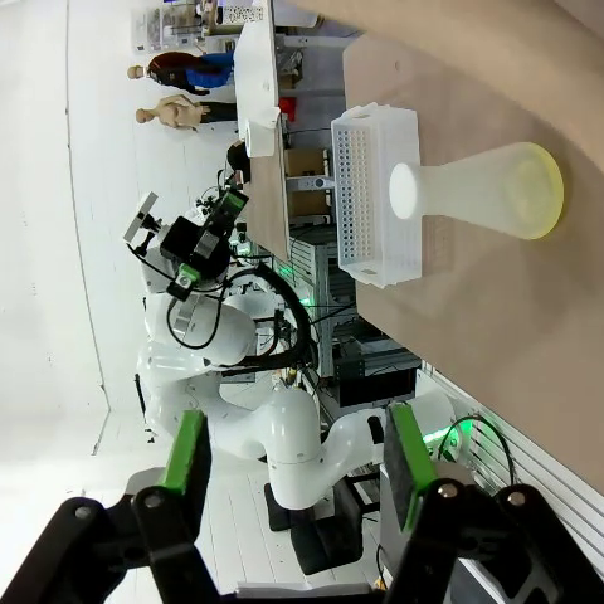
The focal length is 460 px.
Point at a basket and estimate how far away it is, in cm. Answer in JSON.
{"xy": [359, 131], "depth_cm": 81.4}
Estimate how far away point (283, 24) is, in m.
3.20
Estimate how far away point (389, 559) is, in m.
1.13
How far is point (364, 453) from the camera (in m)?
0.87
